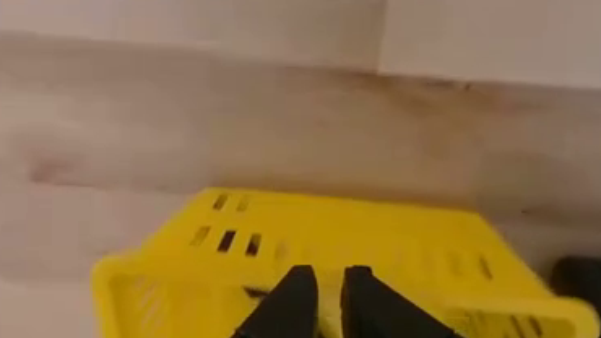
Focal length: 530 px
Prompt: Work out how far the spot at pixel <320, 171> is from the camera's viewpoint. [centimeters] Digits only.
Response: 16.2

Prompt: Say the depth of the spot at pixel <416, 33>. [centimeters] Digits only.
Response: 14.0

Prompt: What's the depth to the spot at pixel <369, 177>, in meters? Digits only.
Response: 0.162

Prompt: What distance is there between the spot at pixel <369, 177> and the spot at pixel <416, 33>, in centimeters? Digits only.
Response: 4.5

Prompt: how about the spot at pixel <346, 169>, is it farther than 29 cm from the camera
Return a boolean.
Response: false

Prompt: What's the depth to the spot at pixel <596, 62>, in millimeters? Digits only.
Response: 140

